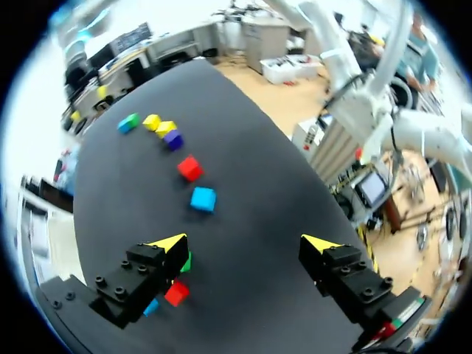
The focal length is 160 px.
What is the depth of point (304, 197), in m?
0.26
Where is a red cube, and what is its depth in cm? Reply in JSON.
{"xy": [189, 167], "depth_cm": 26.2}
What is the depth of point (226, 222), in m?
0.25
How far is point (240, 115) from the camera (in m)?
0.35
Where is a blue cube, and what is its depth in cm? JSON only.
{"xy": [203, 197], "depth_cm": 23.8}
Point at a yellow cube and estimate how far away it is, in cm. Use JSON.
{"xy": [169, 125], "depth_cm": 31.4}
